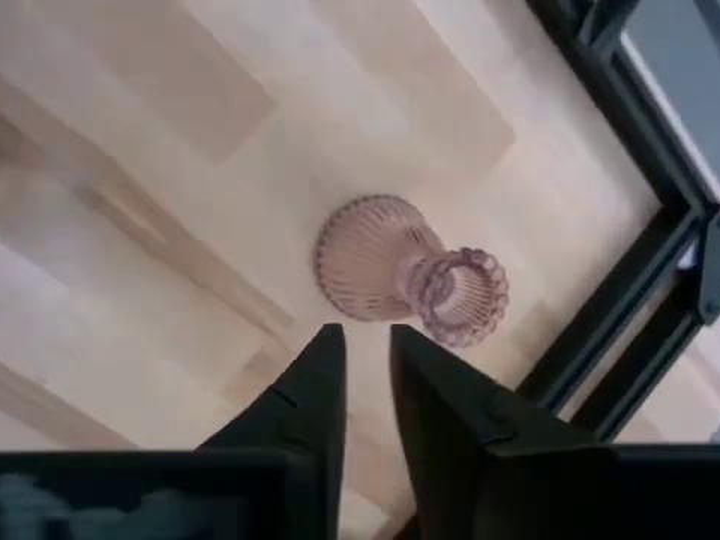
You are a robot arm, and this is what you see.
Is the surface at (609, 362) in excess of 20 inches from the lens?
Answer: no
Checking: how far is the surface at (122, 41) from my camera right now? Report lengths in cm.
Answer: 21.1 centimetres
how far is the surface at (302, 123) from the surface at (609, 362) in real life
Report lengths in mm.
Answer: 261 millimetres
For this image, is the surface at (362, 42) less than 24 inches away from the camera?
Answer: yes
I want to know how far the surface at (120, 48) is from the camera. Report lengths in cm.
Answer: 21.2 centimetres
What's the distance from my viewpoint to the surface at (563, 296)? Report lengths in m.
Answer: 0.328 metres
